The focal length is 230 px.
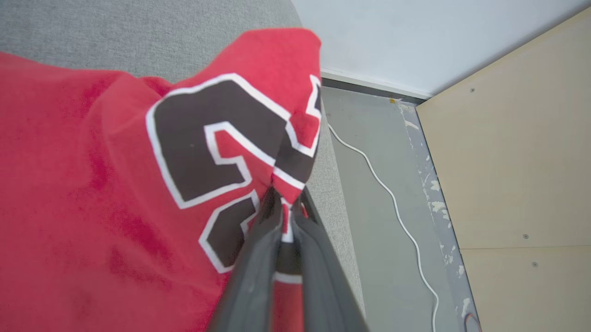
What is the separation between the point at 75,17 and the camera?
0.504 feet

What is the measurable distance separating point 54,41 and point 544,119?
89.3cm

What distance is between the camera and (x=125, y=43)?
0.546 feet

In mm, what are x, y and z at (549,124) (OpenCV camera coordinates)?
(662, -154, 558)

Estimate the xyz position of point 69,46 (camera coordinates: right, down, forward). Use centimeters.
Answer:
(-15.6, -9.5, 14.7)

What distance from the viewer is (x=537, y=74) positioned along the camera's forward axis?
57.0 cm

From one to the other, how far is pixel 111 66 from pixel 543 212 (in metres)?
0.841

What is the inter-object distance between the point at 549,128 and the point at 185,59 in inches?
33.17

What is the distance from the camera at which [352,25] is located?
510 millimetres

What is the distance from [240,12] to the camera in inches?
9.42

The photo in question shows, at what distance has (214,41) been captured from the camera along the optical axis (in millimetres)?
209

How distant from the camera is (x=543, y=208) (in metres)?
0.528

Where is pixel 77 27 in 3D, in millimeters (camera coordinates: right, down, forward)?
(-157, -113, 153)

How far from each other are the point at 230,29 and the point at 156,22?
0.222 feet

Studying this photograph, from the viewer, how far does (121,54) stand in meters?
0.163

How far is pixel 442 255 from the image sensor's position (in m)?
0.698
